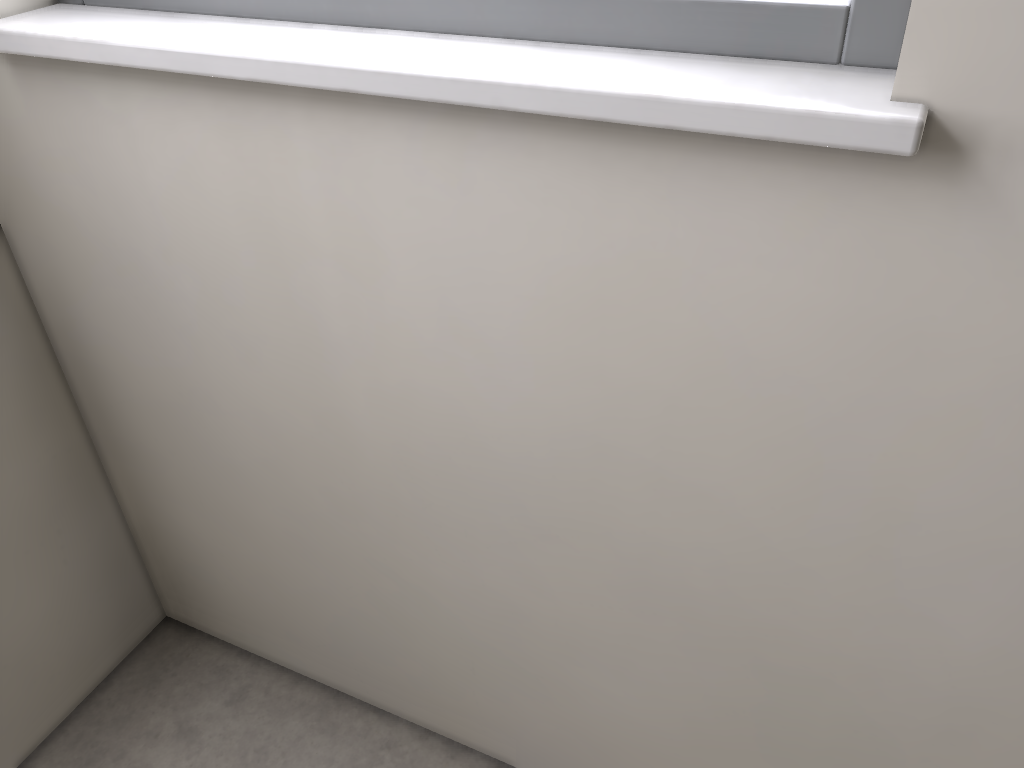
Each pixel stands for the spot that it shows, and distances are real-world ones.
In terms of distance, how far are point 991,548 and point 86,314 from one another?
1.28 meters

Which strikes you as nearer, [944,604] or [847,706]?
[944,604]

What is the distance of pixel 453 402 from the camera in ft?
3.56

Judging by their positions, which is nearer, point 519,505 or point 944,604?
point 944,604

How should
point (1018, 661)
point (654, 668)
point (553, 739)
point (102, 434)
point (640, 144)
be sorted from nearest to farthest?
point (640, 144) < point (1018, 661) < point (654, 668) < point (553, 739) < point (102, 434)

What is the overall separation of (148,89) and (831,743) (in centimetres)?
119.4

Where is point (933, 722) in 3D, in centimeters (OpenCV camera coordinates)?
(50.5, 40.6, 102.1)

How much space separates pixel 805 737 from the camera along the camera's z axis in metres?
1.14

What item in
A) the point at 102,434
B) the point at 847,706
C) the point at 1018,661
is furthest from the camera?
the point at 102,434

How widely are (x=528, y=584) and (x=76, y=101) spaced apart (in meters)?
0.88

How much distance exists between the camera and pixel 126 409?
144.8 cm

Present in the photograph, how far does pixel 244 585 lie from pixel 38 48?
0.99 m

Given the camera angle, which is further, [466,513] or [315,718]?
[315,718]

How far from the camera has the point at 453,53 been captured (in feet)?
2.77

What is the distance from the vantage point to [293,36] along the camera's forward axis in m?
0.93

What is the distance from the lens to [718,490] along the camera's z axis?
971mm

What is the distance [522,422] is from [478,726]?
730 millimetres

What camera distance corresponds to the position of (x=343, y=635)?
1.55 m

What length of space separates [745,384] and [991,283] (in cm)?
24.4

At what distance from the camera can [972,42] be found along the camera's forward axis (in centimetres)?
62.9

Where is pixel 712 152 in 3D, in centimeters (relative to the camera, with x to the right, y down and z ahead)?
(17.9, -20.6, 76.0)

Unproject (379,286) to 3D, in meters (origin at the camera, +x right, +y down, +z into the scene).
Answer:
(-0.160, -0.118, 1.030)

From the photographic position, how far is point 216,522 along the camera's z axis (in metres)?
1.52
